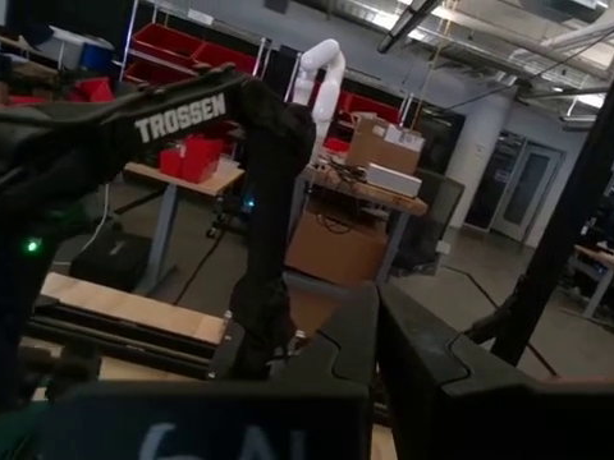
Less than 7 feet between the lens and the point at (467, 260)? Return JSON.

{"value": false}

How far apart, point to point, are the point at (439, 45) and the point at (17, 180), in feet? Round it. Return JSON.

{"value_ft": 18}

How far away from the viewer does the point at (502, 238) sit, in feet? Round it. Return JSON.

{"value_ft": 17}

